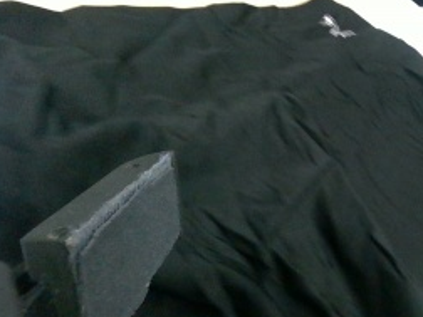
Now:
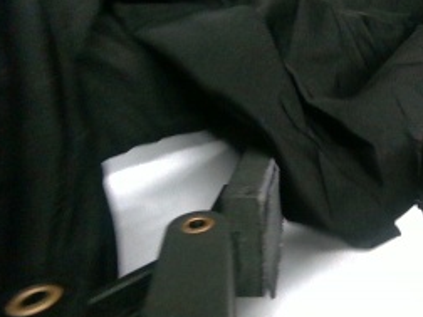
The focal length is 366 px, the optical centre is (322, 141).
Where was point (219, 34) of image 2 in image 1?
[335, 174]
